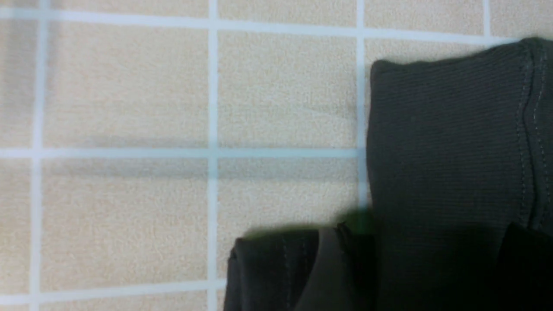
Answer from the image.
Operator: please estimate depth for the spot at (x=530, y=146)
(a) 116 mm
(b) 62 mm
(c) 33 mm
Robot: (a) 116 mm
Operator: Tell me the distance between the spot at (x=376, y=207) and the spot at (x=275, y=205).
(a) 65 mm
(b) 31 mm
Robot: (b) 31 mm
Operator: depth from camera for the spot at (x=376, y=207)
(a) 117 mm
(b) 224 mm
Robot: (a) 117 mm
Operator: Camera-to-spot at (x=105, y=43) range?
(a) 57 mm
(b) 31 mm
(c) 17 mm
(d) 104 mm
Robot: (d) 104 mm
Operator: Need depth of the spot at (x=18, y=50) from the camera.
(a) 202 mm
(b) 99 mm
Robot: (b) 99 mm
Operator: Straight-line distance, the spot at (x=105, y=43) to the spot at (x=530, y=146)?
(a) 40 mm
(b) 217 mm
(c) 71 mm
(d) 124 mm
Robot: (d) 124 mm
Operator: Give me the depth of the spot at (x=524, y=89).
(a) 118 mm
(b) 254 mm
Robot: (a) 118 mm
